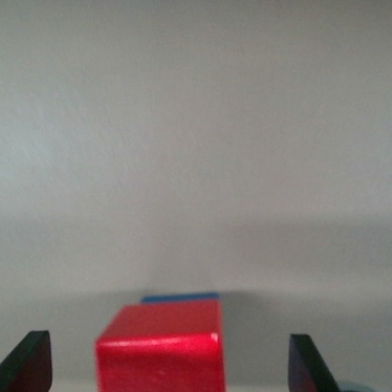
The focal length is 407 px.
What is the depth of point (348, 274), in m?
0.246
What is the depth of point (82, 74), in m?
0.249
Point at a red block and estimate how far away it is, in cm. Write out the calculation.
Pixel: (164, 386)
Opposite edges: (97, 377), (223, 369)
Size in the image = sqrt((223 - 97)**2 + (377 - 369)**2) = 126 px
Actual size ~ 5.2 cm
Distance from the camera = focal length * actual size / size in the image = 407 * 5.2 / 126 = 16.8 cm
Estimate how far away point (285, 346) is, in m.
0.249
